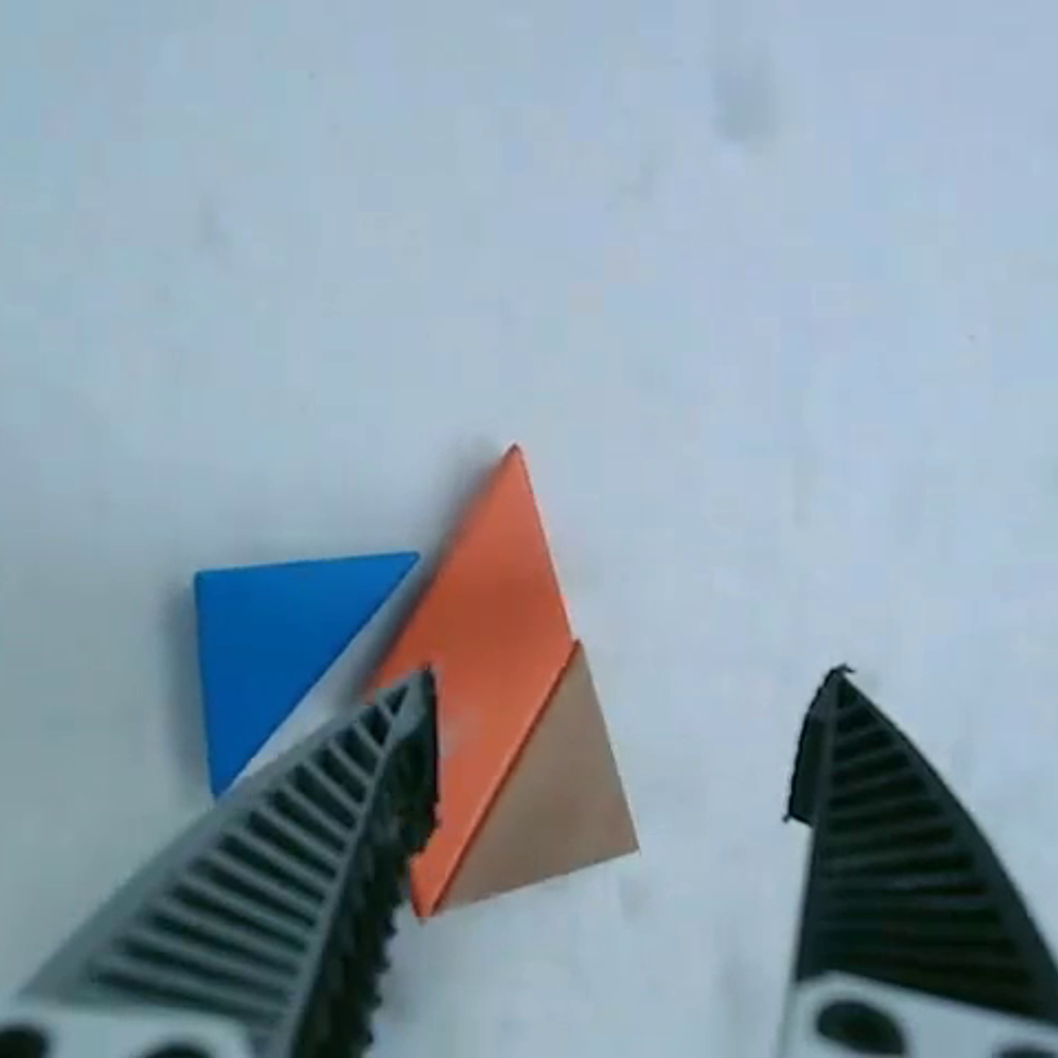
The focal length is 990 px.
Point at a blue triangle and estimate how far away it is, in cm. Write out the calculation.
Pixel: (270, 640)
Endpoints: (200, 573), (320, 677)
Apparent span = √((320 − 200)² + (677 − 573)²) = 159 px
Real span ≈ 2.3 cm
Depth = focal length × real span ÷ apparent span = 990 × 2.3 ÷ 159 = 14.3 cm
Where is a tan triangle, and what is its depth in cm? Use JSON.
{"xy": [552, 818], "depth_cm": 15.0}
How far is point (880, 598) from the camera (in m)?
0.17
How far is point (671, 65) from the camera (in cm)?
17.5
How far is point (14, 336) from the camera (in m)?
0.15
